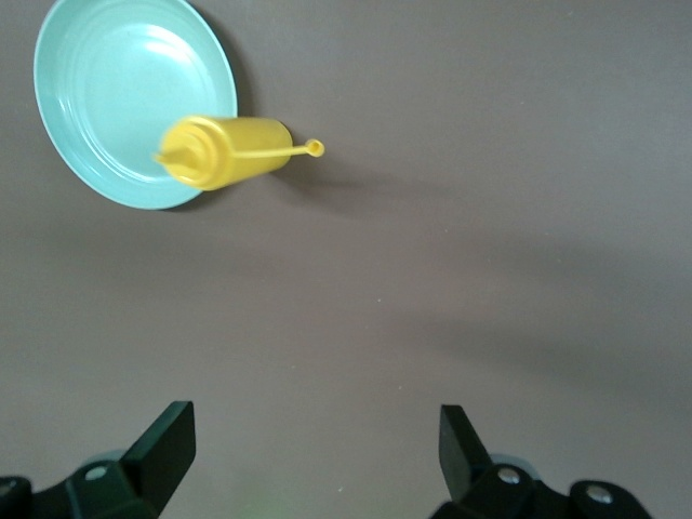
Query: Would the yellow squeeze bottle seen at x=210, y=154 have to move rightward in the picture to reach its centre? Answer in JSON.
Result: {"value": "yes"}
Query: Which side of centre would the mint green plate seen at x=123, y=67 appear on in a copy of this photo wrongly mirrored left-to-right twice, left or right? Answer in JSON.
Result: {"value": "left"}
